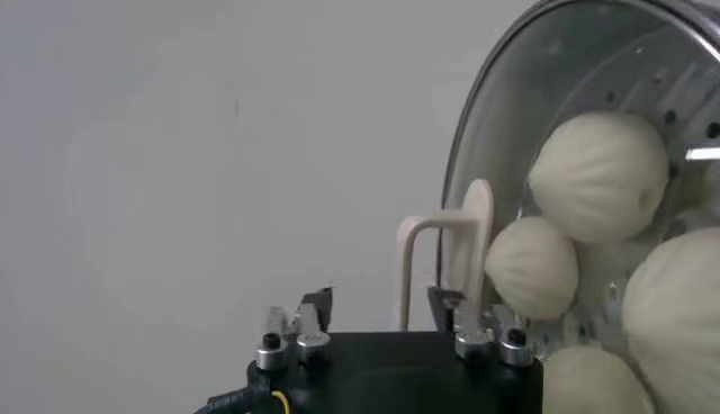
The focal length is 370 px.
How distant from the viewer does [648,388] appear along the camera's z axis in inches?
7.57

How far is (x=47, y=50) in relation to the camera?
0.489 metres

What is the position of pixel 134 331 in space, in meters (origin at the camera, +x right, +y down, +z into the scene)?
(-0.324, 0.170, 0.517)

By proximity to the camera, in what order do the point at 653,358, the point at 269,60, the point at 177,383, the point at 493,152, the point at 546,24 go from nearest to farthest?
the point at 653,358 → the point at 546,24 → the point at 493,152 → the point at 269,60 → the point at 177,383

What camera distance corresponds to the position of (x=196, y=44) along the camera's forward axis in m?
0.489

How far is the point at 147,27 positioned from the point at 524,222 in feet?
1.718

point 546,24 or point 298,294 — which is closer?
point 546,24

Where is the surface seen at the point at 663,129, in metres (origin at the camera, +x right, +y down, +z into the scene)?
(0.157, -0.042, 0.192)

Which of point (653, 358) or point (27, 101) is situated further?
point (27, 101)

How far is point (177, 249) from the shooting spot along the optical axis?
0.509m

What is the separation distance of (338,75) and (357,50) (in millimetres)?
42

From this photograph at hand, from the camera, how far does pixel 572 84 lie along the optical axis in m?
0.244

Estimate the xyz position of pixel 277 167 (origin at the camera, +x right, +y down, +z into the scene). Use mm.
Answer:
(-117, -59, 500)

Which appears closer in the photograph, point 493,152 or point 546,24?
point 546,24

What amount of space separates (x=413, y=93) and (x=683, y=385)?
0.429 meters

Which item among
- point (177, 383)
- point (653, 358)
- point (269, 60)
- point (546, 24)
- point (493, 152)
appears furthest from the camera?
point (177, 383)

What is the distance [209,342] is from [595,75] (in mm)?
537

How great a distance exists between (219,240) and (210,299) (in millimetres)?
85

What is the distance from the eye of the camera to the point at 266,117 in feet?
1.619

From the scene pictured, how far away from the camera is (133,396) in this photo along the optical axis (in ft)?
1.713

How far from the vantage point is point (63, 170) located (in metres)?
0.500

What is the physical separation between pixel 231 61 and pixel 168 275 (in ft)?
0.998

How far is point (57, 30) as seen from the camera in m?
0.487
